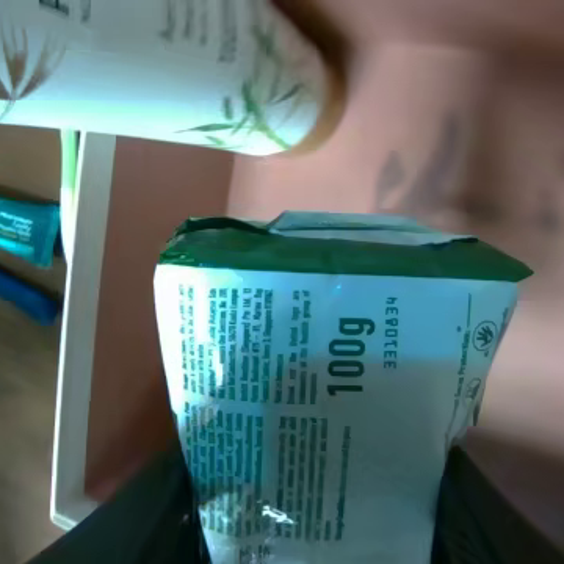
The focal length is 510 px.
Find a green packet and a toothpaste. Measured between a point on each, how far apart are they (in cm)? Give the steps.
Green packet: pixel (336, 312), depth: about 6.5 cm
Toothpaste: pixel (14, 226), depth: about 27.4 cm
Gap in the image plane: about 16.7 cm
Depth gap = 27.4 - 6.5 = 20.9 cm
Total distance = sqrt(gap in the image plane^2 + depth gap^2) = sqrt(16.7^2 + 20.9^2) = 26.8 cm
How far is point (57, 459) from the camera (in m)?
0.166
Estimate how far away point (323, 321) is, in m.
0.065
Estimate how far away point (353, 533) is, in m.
0.074
